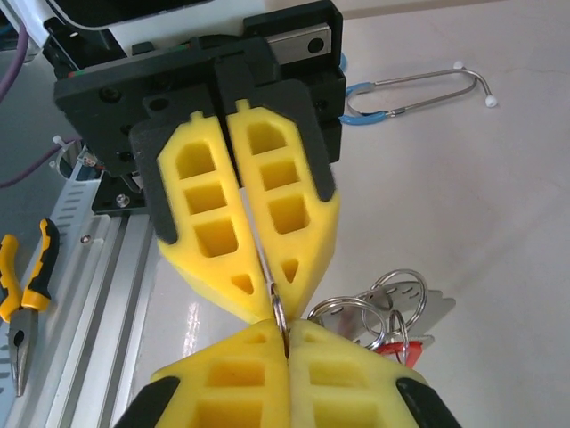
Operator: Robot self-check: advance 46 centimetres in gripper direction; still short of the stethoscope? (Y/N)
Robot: N
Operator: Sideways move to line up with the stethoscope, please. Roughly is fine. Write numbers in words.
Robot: Eight centimetres to the right
